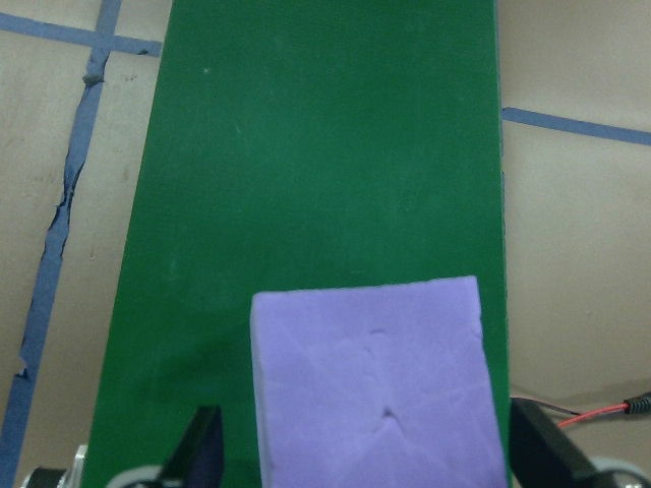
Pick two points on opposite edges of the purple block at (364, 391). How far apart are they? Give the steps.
Physical size ~ 6.7 cm
Edge pixels: (256, 400), (489, 381)
Apparent size = sqrt((489 - 256)**2 + (400 - 381)**2) = 234 px
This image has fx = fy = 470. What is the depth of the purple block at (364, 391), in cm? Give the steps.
Distance = focal length * physical size / apparent size = 470 * 6.7 / 234 = 13.5 cm
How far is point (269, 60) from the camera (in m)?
0.202
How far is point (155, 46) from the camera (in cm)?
27.4
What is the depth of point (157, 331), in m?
0.167
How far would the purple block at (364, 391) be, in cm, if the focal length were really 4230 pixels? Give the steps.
Distance = focal length * physical size / apparent size = 4230 * 6.7 / 234 = 121.1 cm
